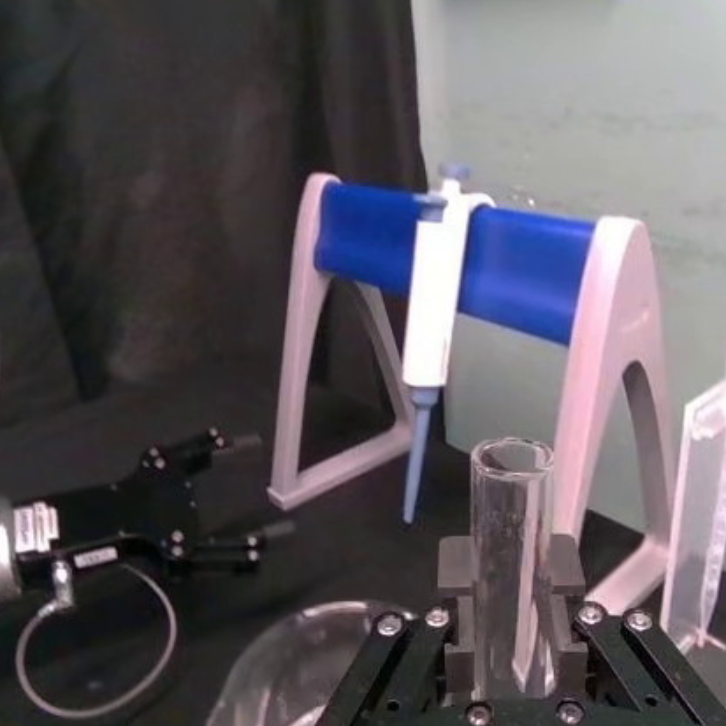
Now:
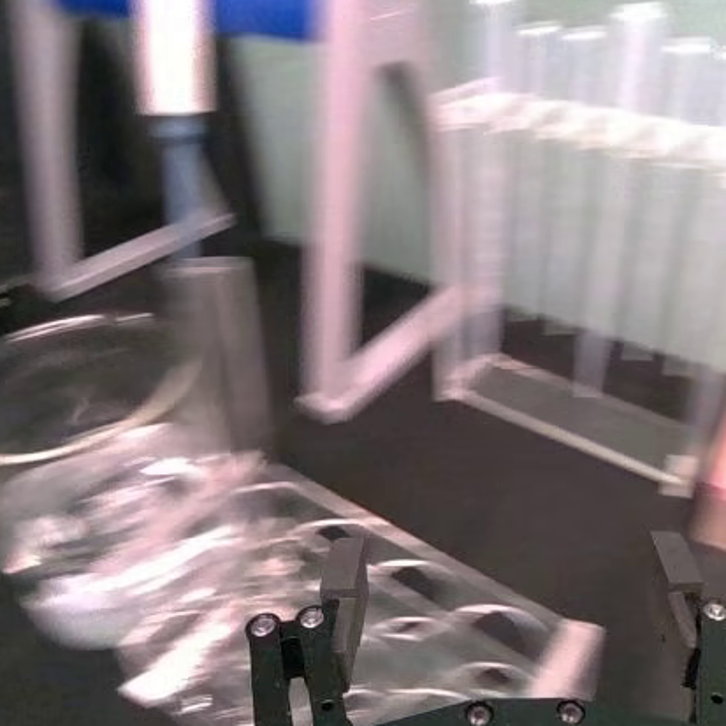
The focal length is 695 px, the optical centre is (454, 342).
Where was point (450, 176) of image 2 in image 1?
[687, 478]
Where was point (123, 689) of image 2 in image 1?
out of view
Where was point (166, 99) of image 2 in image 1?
[418, 377]
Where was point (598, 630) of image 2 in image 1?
out of view
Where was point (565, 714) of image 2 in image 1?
on the gripper
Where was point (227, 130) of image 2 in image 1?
hidden
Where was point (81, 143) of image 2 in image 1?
hidden
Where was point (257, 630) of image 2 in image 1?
on the gripper
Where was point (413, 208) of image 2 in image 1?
hidden
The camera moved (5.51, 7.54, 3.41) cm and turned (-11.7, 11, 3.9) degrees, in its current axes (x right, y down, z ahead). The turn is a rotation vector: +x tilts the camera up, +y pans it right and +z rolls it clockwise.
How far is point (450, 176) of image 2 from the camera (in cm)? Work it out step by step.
Same point in image 1: (687, 478)
Lens distortion: small
With the camera's turn undone = (687, 478) rotated by (11.7, -11, -3.9) degrees = (546, 321)
Parallax in y = 321 − 176 = 145 px
Pixels from centre = 321 − 342 = -21 px
Depth = (focal length × move down − pixels from centre × move ahead) / parallax = (695 × 7.54 − (-21) × 3.41) / 145 = (5240.3 − (-71.61)) / 145 = 5311.91 / 145 = 36.6 cm
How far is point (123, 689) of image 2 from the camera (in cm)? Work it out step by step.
Same point in image 1: out of view, so can't triangulate
Depth ≈ 28.5 cm
